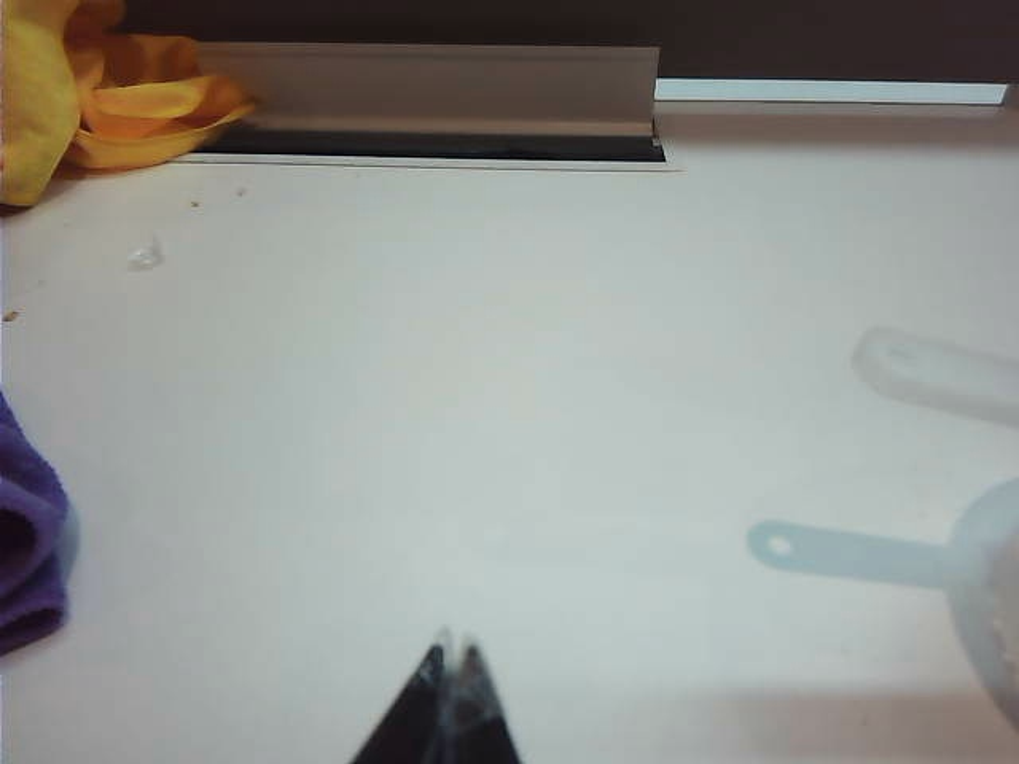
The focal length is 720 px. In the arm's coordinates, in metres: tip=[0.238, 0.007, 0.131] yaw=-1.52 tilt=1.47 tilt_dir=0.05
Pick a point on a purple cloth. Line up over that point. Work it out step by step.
Purple cloth: at (34, 502)
Going straight down, the gripper lands: below the picture
Gap right in the picture ≈ -0.153 m
Gap up in the picture ≈ 0.114 m
Picture right, in the arm's axes = (cos(yaw), sin(yaw)) = (cos(-1.52), sin(-1.52)) = (0.051, -0.999)
Picture up, in the arm's axes = (-sin(yaw), cos(yaw)) = (0.999, 0.051)
Move = gap right × picture right + gap up × picture up = -0.153 × (0.051, -0.999) + 0.114 × (0.999, 0.051) = (0.106, 0.159) m
Goal = tip + move = (0.238, 0.007) + (0.106, 0.159) = (0.344, 0.166) m
Length of the move = √(0.106² + 0.159²) = 0.191 m
Lined up before the move (within 0.02 m)? 0.191 ≥ 0.02, so no
